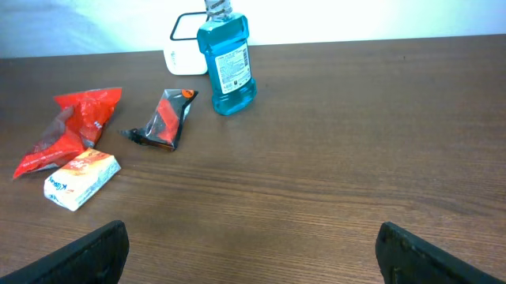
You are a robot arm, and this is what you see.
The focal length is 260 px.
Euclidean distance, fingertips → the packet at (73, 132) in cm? Roughly 36.9 centimeters.
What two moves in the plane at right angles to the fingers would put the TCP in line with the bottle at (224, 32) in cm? 3.6 centimeters to the left and 6.2 centimeters up.
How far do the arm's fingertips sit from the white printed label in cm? Roughly 30.5 centimeters.
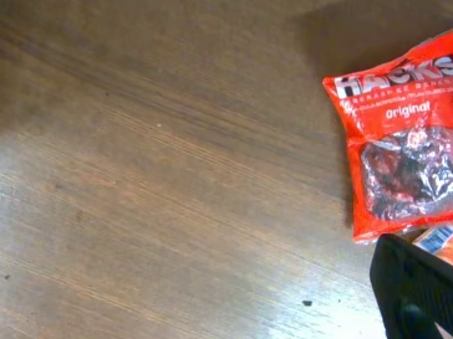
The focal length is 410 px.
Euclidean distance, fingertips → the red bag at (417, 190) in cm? Roughly 28.2 centimeters.
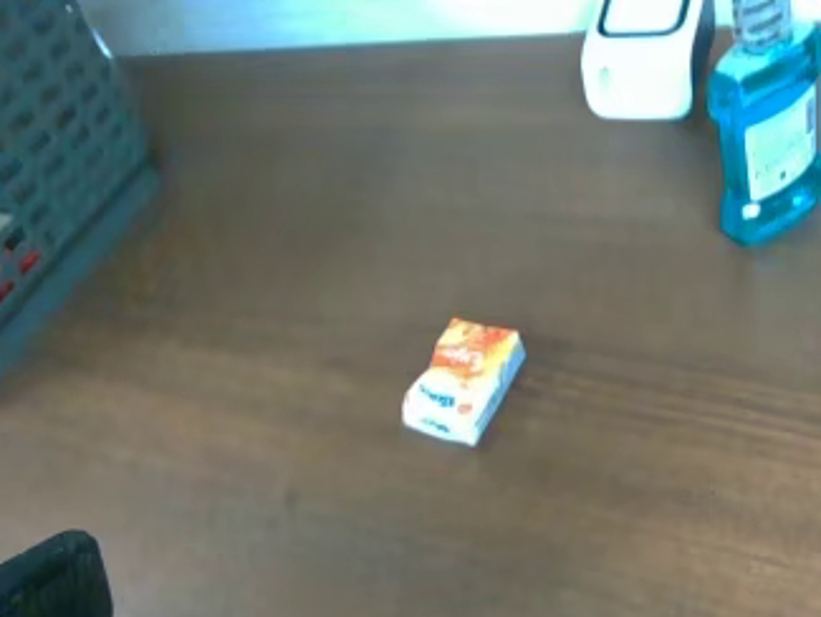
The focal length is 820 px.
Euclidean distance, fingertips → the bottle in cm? Roughly 42.4 centimeters.
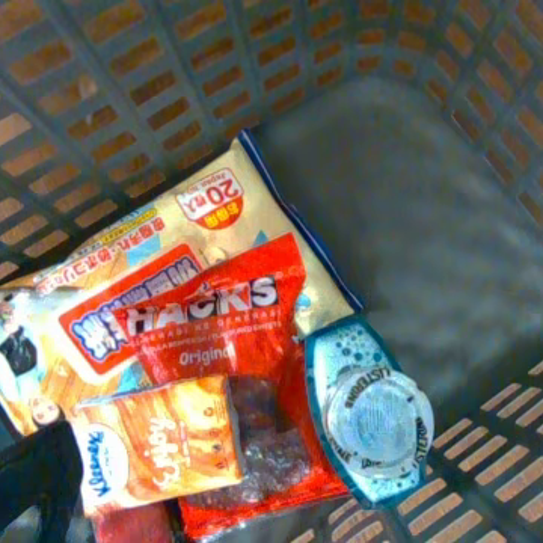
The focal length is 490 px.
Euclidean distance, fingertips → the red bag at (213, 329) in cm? Roughly 18.0 centimeters.
